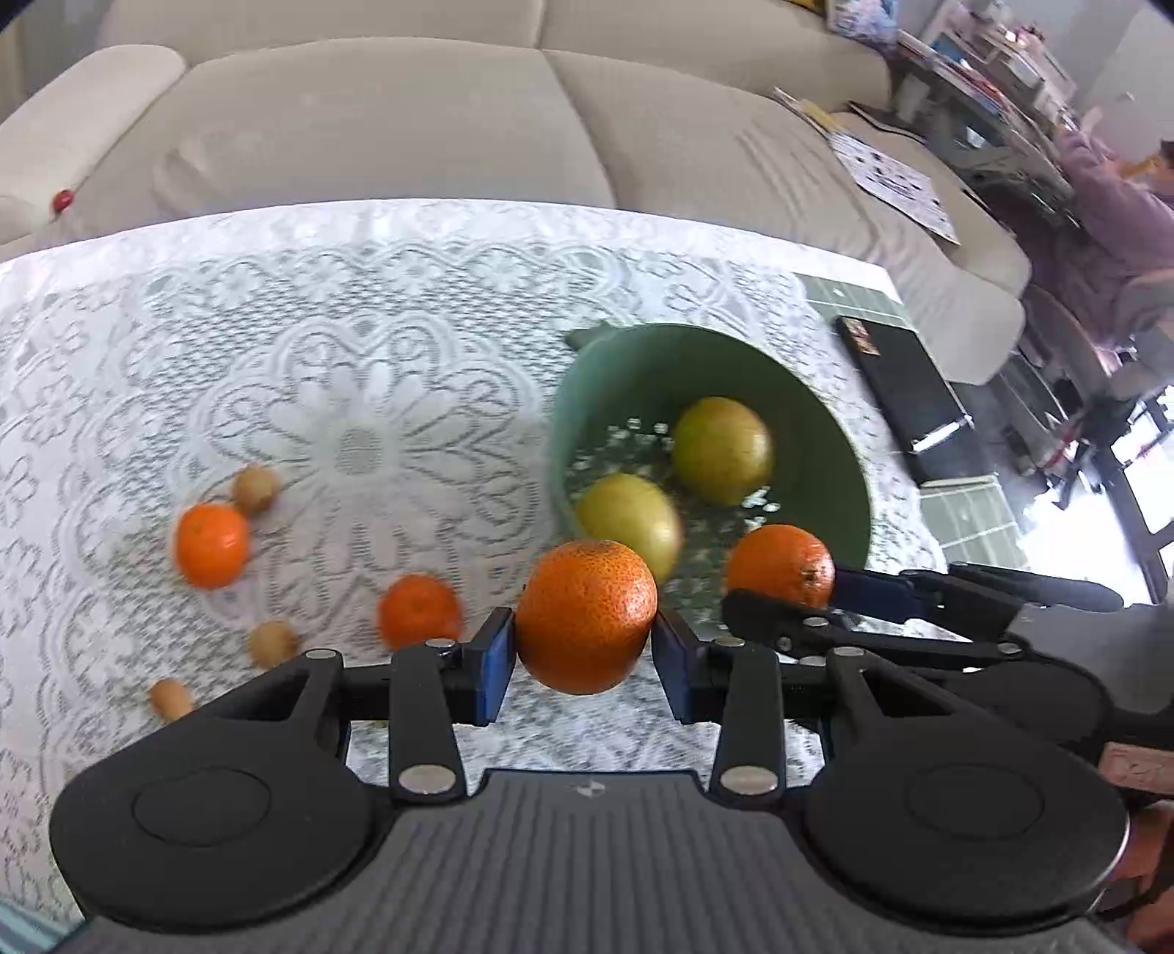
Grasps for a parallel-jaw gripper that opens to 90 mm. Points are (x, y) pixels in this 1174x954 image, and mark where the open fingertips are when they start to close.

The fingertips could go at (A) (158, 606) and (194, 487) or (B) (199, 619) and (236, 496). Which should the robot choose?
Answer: B

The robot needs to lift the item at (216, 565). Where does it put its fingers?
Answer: [[179, 597], [261, 515]]

